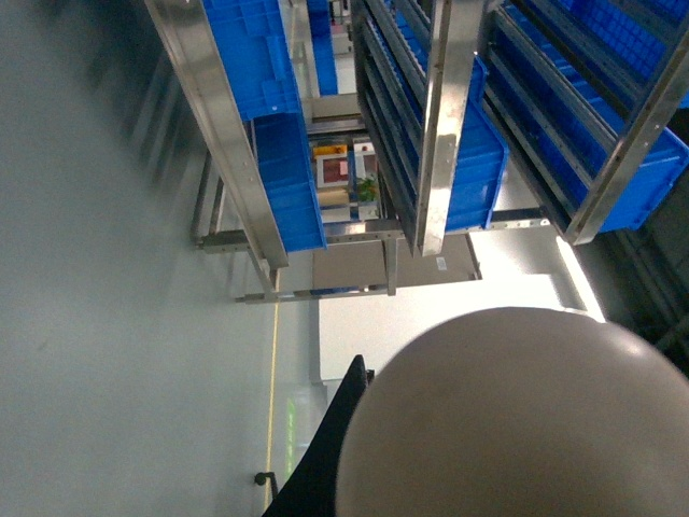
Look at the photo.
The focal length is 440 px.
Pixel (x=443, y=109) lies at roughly 1052 mm from the camera.
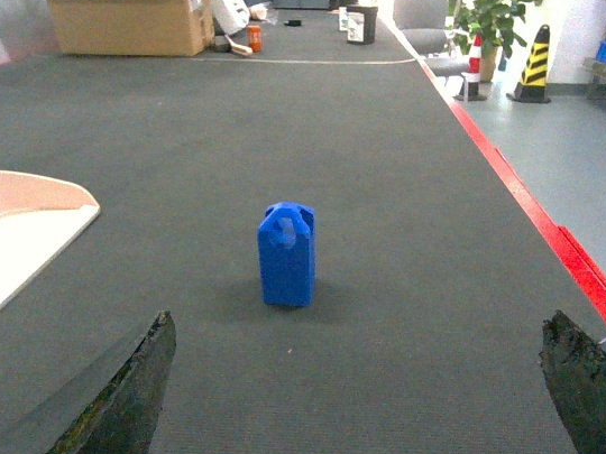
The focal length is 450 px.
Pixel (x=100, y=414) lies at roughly 71 mm from the camera.
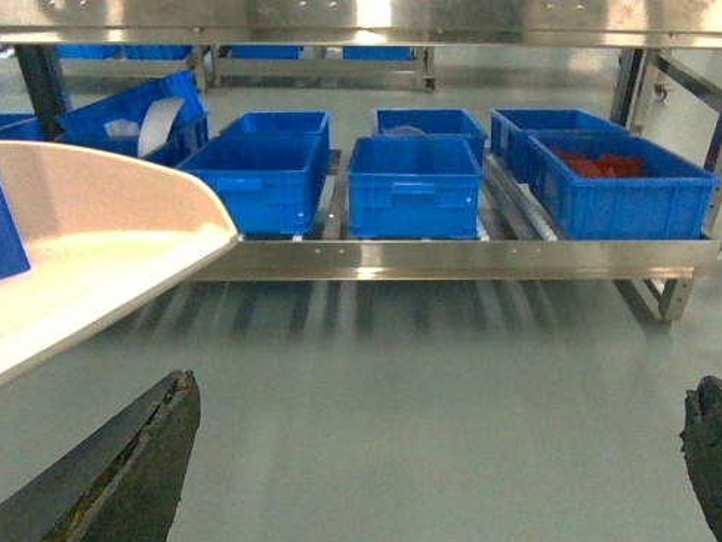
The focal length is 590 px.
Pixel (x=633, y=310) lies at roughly 1771 mm from the camera.
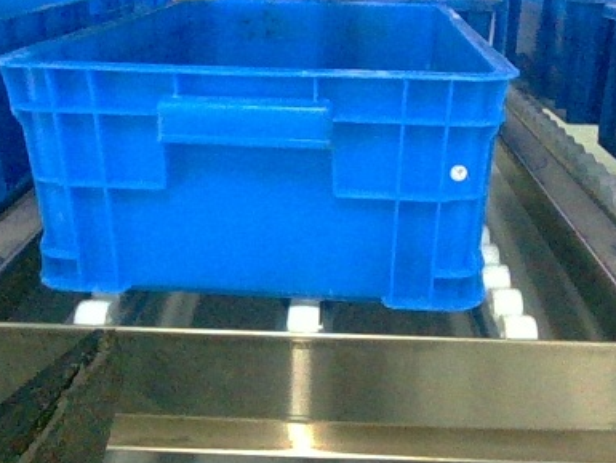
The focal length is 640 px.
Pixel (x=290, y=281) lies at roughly 439 mm from the camera.
